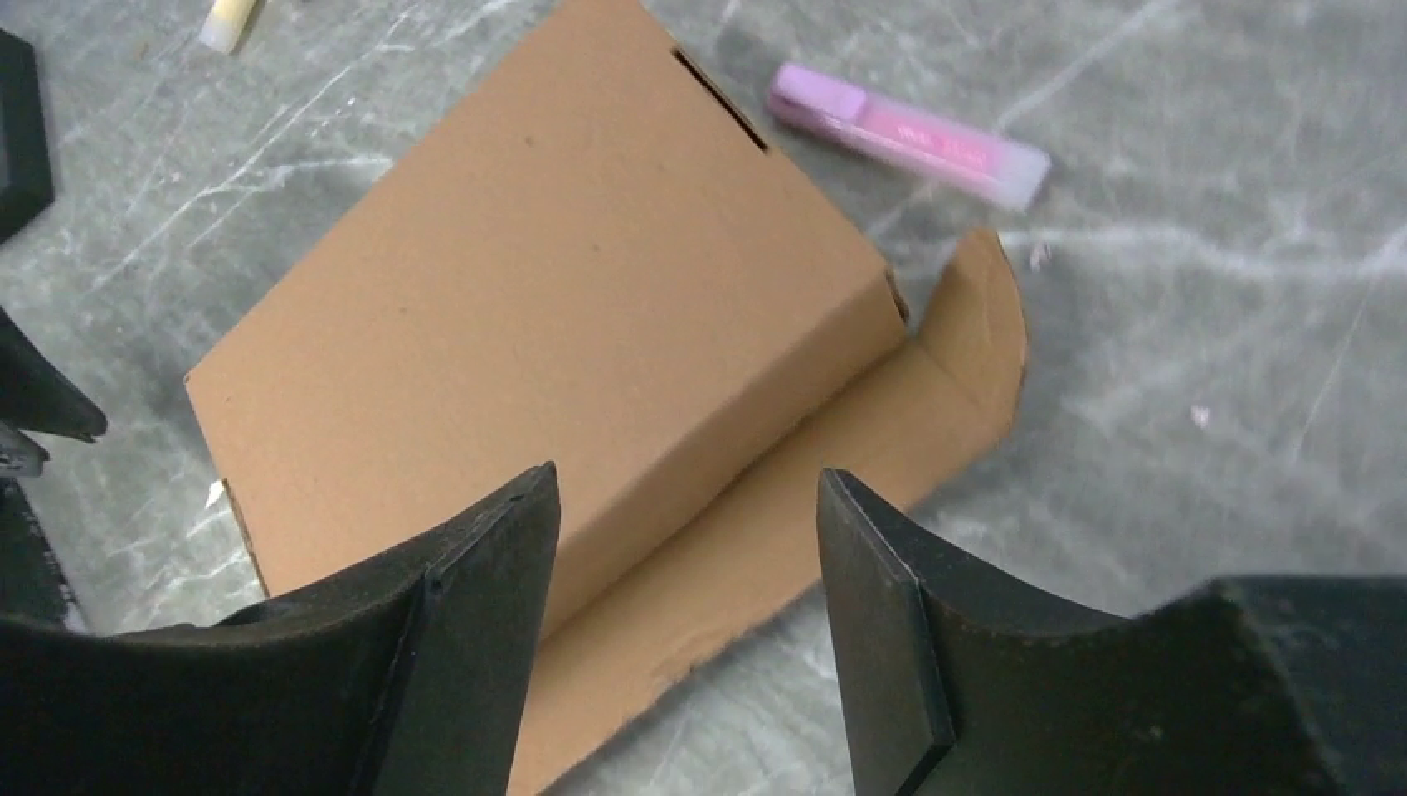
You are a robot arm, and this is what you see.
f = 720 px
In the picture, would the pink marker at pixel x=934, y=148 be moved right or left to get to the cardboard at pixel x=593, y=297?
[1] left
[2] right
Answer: 1
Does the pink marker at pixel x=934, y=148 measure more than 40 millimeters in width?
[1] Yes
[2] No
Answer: 2
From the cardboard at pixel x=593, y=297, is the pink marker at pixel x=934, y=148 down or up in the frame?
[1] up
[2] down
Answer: 1
